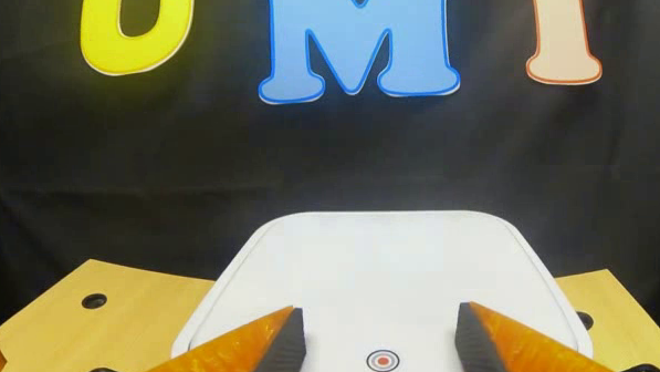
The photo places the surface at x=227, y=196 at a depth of 61 cm.
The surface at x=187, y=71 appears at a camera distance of 54 cm.
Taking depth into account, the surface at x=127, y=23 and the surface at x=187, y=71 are 18 cm apart.
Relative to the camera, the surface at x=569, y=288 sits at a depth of 52 cm.
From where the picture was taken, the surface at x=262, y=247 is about 24 cm away.
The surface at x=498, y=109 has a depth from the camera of 52 cm.
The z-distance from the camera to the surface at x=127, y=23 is 51 cm.
